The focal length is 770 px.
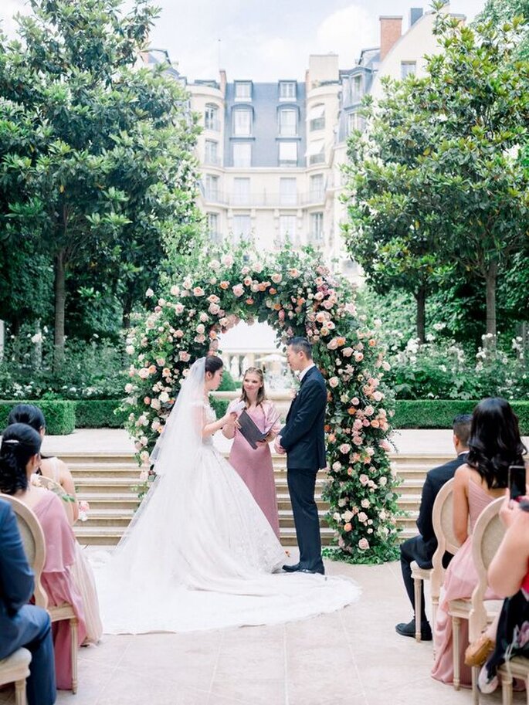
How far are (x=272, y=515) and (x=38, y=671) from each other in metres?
3.89

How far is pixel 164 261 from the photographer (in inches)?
380

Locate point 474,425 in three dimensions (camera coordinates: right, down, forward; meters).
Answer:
(1.11, 0.38, 4.06)

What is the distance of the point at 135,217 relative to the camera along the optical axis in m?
17.6

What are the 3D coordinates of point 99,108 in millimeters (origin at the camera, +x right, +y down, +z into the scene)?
(-3642, -5378, 16891)

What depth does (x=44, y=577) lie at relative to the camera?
14.1 ft

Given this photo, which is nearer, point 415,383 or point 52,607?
point 52,607

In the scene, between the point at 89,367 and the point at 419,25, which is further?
the point at 419,25

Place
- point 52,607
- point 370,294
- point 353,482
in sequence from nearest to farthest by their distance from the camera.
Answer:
1. point 52,607
2. point 353,482
3. point 370,294

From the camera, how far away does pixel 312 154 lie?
5091cm

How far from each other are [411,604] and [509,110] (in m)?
14.2

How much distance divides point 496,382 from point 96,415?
838 cm

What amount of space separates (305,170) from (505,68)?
3496 cm

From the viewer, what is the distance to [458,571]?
4191mm

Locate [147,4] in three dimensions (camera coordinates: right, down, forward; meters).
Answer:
(-2.77, -8.29, 18.23)

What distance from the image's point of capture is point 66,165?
52.4 feet

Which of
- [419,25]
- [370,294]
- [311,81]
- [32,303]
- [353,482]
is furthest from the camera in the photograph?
[311,81]

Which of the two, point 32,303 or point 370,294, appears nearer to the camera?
point 32,303

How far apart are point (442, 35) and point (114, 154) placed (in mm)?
8143

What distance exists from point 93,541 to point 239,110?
48783 millimetres

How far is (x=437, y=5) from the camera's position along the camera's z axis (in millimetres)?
17047

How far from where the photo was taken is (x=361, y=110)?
1861 centimetres

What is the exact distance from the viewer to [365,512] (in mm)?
7410
